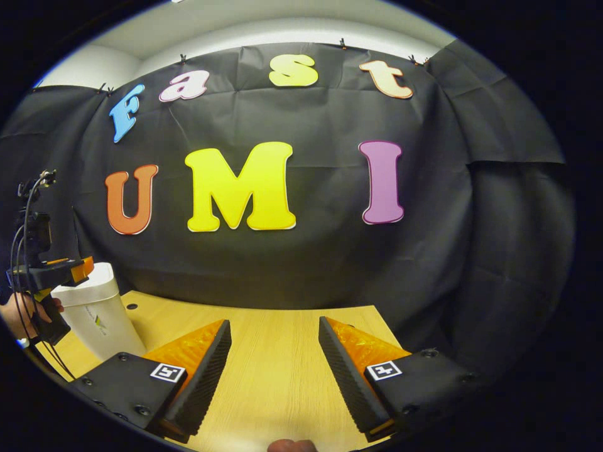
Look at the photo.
Query: What is the distance between the camera and pixel 210,86? A rough figure will do.
Result: ~54 centimetres.
Query: Could you work out the distance between pixel 131,139 and pixel 251,152? A rough figure will do.
Result: ~54 centimetres.
Query: I'd like the distance from the camera to pixel 131,139. A rough figure will do.
Result: ~51 centimetres.
Query: Of pixel 284,358 and pixel 251,152, is the latter farther from the camera? Yes or no?
Result: Yes.
Query: Can you tell how far pixel 308,359 is from the camera? A rough figure will do.
Result: ~42 centimetres.
Query: Let me know the depth of pixel 259,190. A rough figure will do.
Result: ~58 centimetres.
Query: Between pixel 149,113 and pixel 259,190, how far is it? A rough figure will do.
Result: ~63 centimetres.
Query: How far into the scene is pixel 149,113, counting from the camera? A rough figure will do.
Result: ~51 centimetres.
